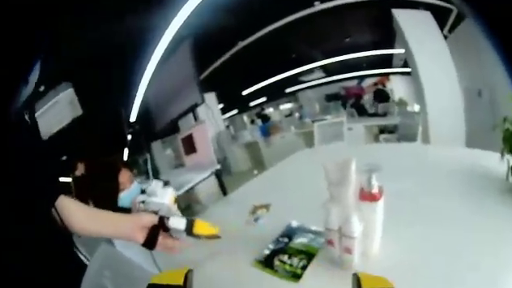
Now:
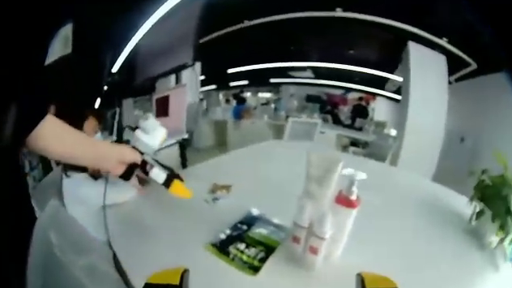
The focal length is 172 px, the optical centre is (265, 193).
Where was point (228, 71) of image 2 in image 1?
[243, 93]
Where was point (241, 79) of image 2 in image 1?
[259, 97]
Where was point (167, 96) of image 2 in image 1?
[190, 135]
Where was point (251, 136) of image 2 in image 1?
[284, 150]
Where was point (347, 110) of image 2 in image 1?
[368, 98]
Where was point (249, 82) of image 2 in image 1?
[267, 98]
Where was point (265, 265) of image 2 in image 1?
[306, 271]
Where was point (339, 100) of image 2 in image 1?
[357, 90]
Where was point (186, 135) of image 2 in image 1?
[218, 165]
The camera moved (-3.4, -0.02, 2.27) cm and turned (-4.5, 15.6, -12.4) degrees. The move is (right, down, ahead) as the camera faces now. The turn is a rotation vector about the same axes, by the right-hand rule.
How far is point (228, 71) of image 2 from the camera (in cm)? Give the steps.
Match in image 1: (243, 93)
Lens distortion: too large to triangulate
Depth by eye: about 379.4 cm
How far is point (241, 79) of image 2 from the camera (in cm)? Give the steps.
Match in image 1: (259, 97)
Lens distortion: too large to triangulate
Depth by eye: about 390.1 cm
